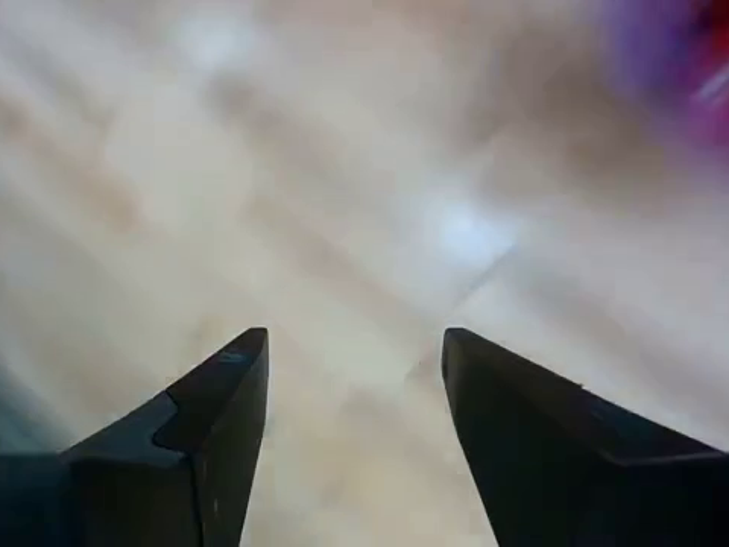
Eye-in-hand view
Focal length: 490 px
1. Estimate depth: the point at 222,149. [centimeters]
32.7 cm
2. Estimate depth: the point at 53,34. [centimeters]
35.4 cm
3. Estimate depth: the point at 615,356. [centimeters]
27.5 cm
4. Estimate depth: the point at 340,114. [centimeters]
29.6 cm
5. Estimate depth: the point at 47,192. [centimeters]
39.0 cm
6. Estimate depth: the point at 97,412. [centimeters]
42.3 cm
